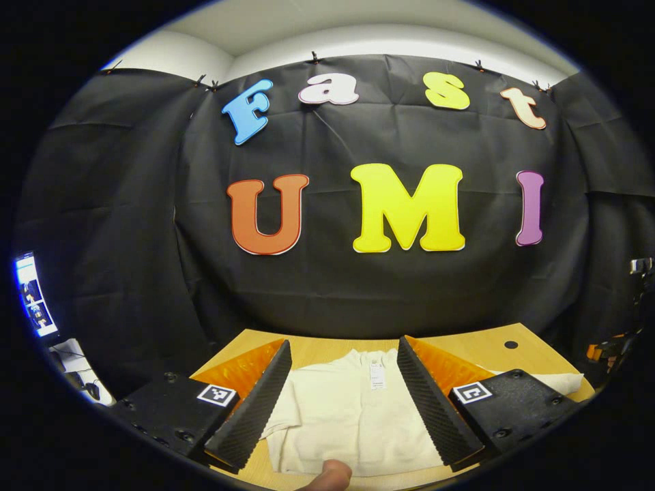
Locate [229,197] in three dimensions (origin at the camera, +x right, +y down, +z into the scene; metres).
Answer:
(-0.369, -0.203, 0.742)

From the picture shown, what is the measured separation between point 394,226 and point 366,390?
506 millimetres

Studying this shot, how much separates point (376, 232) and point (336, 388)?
0.493 metres

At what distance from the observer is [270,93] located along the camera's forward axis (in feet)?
2.151

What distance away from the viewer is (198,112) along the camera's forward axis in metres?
0.707

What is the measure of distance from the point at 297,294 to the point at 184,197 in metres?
0.629

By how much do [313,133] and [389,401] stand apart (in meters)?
0.895

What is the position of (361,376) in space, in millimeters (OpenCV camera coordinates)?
(79, 389, 468)

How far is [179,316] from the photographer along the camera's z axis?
0.721 metres

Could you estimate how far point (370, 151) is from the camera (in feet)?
1.958

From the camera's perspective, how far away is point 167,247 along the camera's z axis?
28.02 inches

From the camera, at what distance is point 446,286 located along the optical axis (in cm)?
58.9

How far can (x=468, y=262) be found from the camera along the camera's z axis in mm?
561

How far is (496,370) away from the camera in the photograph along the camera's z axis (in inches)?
14.06

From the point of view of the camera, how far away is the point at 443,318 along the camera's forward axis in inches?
23.99

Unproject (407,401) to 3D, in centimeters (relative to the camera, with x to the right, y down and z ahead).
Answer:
(16.9, 39.9, 34.6)

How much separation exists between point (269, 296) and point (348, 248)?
340 mm

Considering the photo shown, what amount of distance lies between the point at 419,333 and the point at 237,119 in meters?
1.144
